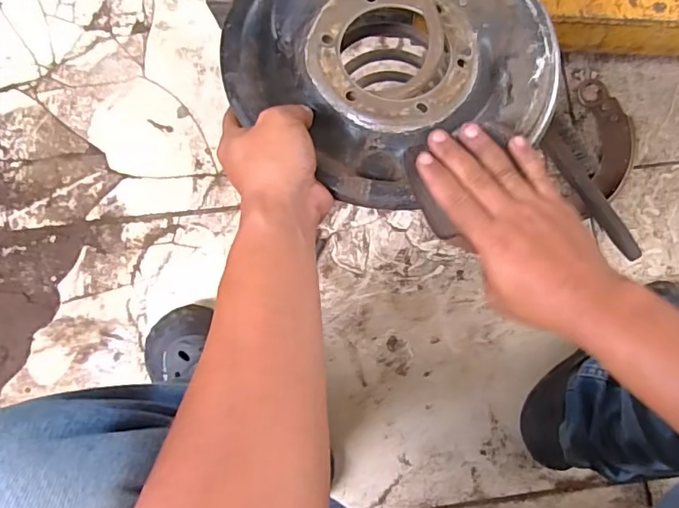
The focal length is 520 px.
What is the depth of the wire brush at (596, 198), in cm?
68.5
